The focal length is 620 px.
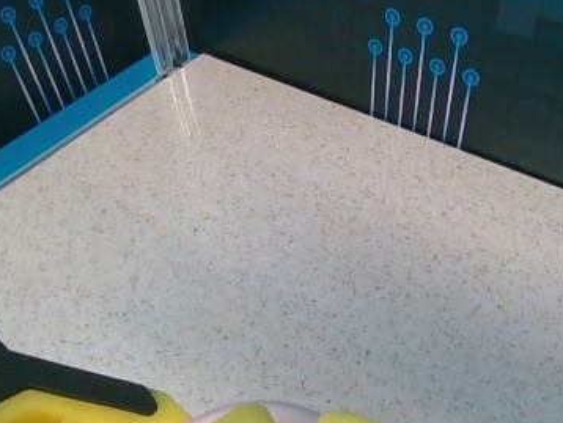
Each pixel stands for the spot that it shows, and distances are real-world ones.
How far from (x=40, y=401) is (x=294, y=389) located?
1.221ft

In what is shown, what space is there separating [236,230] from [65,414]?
1.575 ft

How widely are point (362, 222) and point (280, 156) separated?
0.132 metres

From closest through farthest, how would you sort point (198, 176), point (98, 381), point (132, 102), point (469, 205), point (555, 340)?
point (98, 381) → point (555, 340) → point (469, 205) → point (198, 176) → point (132, 102)

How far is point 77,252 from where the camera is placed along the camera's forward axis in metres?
0.595

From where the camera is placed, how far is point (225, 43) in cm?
81.0

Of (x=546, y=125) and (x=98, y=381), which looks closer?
(x=98, y=381)

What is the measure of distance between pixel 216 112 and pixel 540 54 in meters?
0.367

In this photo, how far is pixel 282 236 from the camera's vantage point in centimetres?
58.9

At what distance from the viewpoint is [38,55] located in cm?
73.1

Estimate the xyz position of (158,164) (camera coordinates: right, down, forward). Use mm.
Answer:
(-135, -52, 679)

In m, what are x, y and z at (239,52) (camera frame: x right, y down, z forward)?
(-0.054, -0.207, 0.804)

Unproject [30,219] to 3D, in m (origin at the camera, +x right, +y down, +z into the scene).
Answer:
(-0.256, 0.008, 0.633)

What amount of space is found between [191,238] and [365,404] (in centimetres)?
23.6

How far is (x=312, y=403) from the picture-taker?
1.523 ft

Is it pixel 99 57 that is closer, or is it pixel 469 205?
pixel 469 205

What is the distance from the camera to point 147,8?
2.663ft

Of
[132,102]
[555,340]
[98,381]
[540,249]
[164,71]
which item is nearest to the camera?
[98,381]

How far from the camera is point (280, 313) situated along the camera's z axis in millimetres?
526

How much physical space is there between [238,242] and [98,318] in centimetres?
14.3

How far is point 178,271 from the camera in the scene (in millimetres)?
568

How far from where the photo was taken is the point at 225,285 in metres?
0.552

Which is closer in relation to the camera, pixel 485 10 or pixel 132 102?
pixel 485 10
